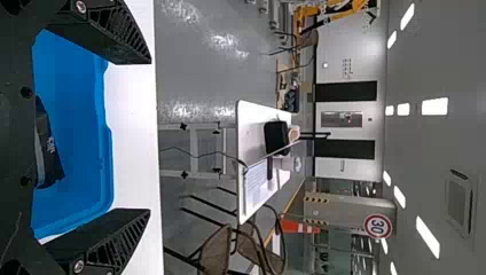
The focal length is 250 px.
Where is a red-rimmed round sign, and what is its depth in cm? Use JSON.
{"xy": [378, 227], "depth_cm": 429.6}
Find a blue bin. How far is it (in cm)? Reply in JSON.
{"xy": [70, 69], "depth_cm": 33.5}
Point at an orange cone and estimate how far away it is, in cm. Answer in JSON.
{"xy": [290, 226], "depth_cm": 464.2}
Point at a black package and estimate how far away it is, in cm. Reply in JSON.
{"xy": [49, 169], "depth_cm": 31.3}
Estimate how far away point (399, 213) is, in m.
6.457
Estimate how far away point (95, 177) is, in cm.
34.2
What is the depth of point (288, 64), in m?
5.374
